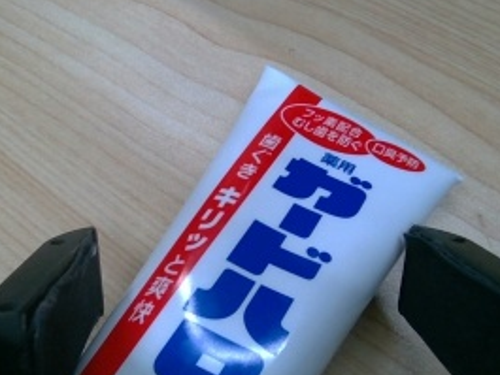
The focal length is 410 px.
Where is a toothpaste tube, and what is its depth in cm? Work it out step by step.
Location: (216, 343)
Edge pixels: (157, 247), (330, 357)
Apparent span = sqrt((330 - 157)^2 + (357 - 247)^2) = 205 px
Actual span ≈ 4.2 cm
Depth = focal length * actual span / apparent span = 410 * 4.2 / 205 = 8.4 cm
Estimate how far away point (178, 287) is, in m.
0.089
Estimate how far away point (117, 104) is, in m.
0.128
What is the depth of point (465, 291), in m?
0.071
